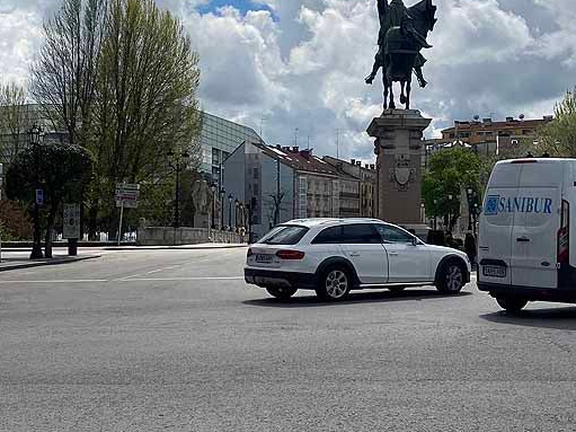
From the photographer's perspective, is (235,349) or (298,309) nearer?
(235,349)

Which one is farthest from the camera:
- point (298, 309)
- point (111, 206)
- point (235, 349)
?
point (111, 206)

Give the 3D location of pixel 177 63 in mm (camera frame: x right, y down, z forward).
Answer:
(-6504, -9073, 65783)

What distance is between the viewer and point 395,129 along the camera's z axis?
1579 inches

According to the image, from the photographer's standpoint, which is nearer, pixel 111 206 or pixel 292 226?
pixel 292 226

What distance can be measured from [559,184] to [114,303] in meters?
8.55

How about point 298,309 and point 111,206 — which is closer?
point 298,309

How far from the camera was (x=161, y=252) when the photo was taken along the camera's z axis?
60245 millimetres

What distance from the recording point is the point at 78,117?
214 feet

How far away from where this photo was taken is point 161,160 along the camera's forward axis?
219ft

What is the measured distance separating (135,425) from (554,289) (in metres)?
9.38

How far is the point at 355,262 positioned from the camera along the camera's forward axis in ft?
65.9

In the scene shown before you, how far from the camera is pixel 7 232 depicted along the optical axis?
246ft

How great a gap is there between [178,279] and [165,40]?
38947mm

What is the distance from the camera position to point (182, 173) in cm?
7899

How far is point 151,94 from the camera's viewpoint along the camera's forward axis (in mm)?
65137

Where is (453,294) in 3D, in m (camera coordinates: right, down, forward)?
(3.27, 1.56, 21.18)

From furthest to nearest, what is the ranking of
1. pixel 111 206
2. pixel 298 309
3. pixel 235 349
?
pixel 111 206 → pixel 298 309 → pixel 235 349

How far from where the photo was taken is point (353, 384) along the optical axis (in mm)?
9626

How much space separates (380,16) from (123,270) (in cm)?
1484

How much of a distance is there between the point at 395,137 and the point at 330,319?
24627 mm

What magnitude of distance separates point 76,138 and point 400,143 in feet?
96.6

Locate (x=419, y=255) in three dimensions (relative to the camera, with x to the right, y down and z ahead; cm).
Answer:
(255, 76, 2085)
